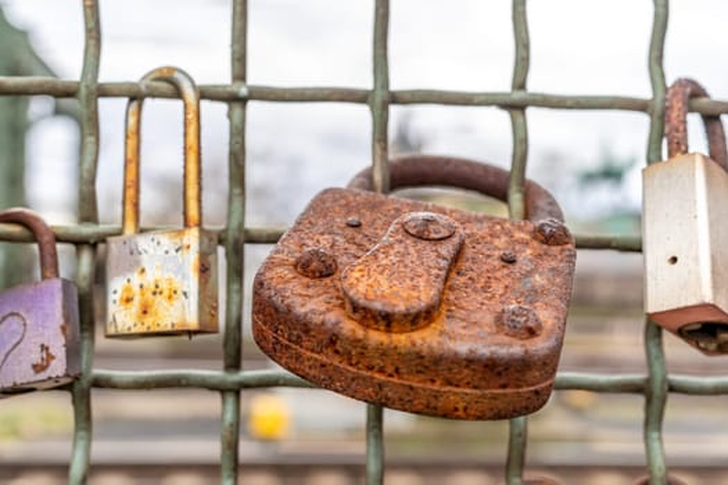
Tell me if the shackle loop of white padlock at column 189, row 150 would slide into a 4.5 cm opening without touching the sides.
yes
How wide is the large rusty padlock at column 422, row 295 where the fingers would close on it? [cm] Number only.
7.6
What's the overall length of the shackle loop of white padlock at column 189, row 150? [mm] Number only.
49
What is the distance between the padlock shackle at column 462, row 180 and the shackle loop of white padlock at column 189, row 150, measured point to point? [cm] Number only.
8.2
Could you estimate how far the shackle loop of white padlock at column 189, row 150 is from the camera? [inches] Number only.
15.8
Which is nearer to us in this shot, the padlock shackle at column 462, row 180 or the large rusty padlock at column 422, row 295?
large rusty padlock
